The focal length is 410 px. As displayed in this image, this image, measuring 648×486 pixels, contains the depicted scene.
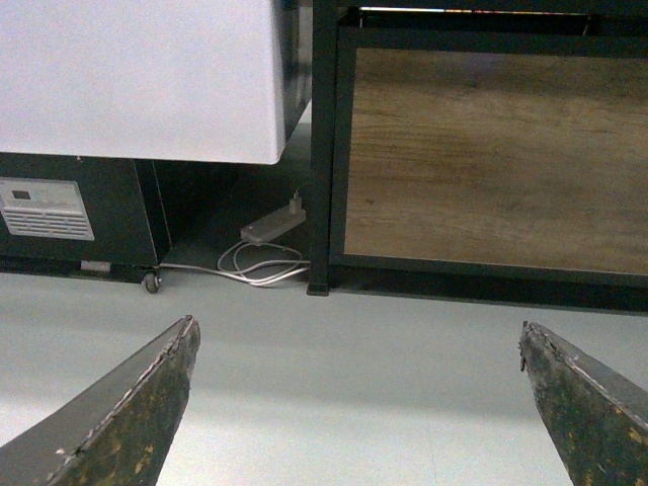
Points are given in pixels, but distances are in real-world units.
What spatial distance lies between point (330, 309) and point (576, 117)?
59.0 cm

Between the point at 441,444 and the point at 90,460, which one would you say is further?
the point at 441,444

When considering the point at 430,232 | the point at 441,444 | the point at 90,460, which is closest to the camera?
the point at 90,460

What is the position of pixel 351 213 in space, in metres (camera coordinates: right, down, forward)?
(0.059, -0.071, 0.845)

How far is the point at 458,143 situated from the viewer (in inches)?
29.15

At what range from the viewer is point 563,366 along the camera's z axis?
83 millimetres

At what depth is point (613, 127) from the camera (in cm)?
69.5

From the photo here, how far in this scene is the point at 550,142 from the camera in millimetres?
723

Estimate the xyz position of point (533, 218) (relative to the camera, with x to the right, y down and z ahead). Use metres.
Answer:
(0.421, -0.058, 0.806)

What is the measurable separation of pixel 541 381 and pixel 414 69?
27.04 inches

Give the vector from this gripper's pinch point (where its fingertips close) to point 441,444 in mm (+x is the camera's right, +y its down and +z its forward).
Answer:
(186, 304, 558)

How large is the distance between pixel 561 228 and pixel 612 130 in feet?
0.661

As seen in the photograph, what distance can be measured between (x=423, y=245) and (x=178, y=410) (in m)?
0.811

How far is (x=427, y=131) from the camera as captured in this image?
2.413ft

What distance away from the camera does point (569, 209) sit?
78.9cm

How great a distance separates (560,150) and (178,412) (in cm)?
81.9

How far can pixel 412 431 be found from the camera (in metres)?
0.680

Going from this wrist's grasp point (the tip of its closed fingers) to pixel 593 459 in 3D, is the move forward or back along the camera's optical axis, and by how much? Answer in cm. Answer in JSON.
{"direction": "back", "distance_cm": 2.5}

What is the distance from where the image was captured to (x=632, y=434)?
6.8cm

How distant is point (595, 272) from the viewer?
85.7 centimetres

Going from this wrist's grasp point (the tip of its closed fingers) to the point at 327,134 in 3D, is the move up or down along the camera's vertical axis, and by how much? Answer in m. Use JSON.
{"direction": "up", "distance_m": 0.231}

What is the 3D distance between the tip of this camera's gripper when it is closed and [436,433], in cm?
66.9

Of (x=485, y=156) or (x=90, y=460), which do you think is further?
(x=485, y=156)

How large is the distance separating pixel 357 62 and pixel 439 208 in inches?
12.68

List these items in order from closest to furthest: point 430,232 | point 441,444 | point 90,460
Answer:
point 90,460
point 441,444
point 430,232

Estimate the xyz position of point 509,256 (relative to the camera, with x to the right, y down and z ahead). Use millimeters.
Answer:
(394, 20, 852)
